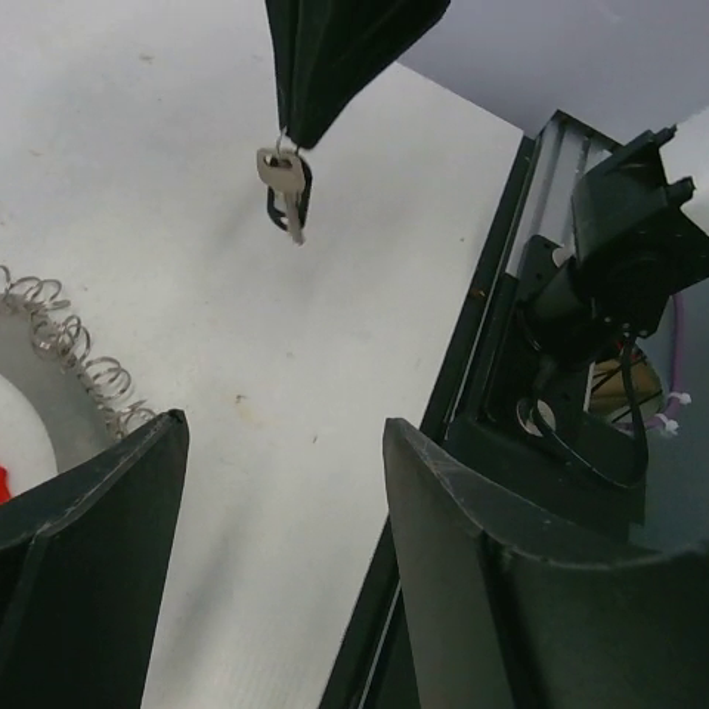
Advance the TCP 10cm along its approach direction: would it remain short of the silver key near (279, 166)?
yes
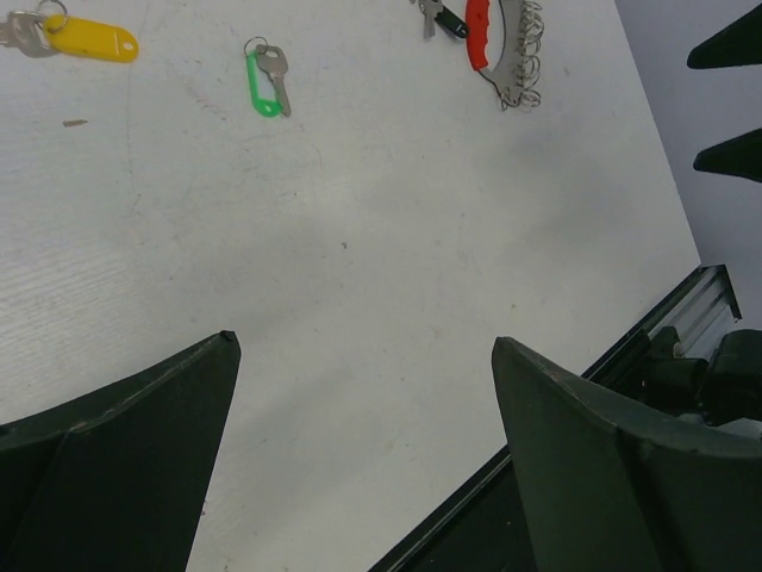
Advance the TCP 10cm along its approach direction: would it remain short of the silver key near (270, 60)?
yes
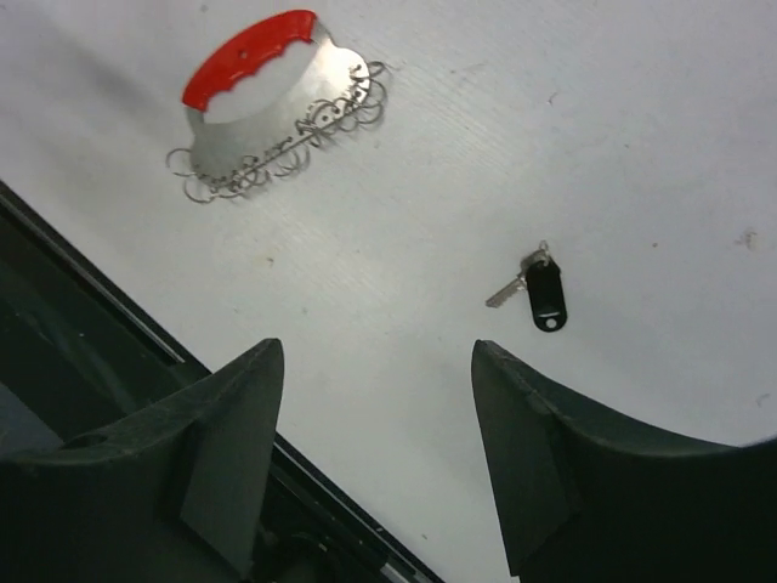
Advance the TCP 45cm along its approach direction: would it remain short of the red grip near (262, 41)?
no
